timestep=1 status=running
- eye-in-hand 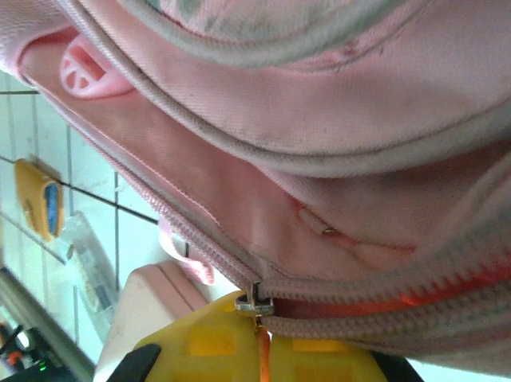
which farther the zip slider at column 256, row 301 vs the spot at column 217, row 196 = spot at column 217, row 196
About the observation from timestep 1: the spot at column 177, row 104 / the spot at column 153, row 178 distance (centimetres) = 2.6
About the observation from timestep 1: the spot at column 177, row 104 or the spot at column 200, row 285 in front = spot at column 177, row 104
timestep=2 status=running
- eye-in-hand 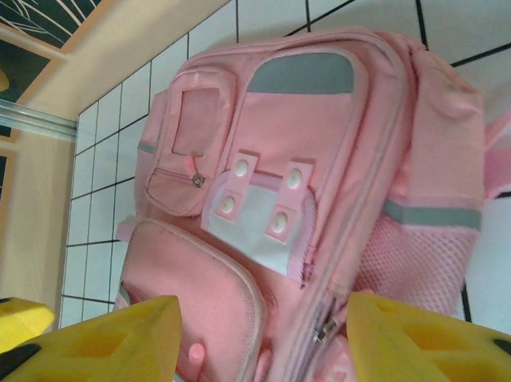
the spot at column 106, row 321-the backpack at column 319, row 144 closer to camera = spot at column 106, row 321
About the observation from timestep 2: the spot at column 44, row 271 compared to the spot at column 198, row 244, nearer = spot at column 198, row 244
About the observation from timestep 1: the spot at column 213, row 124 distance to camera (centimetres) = 10.0
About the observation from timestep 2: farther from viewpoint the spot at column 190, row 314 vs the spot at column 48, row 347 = spot at column 190, row 314
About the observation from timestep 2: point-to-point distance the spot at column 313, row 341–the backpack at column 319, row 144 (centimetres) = 12.9
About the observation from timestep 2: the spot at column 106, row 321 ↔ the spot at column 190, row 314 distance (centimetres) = 20.7
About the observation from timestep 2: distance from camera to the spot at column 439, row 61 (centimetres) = 18.8
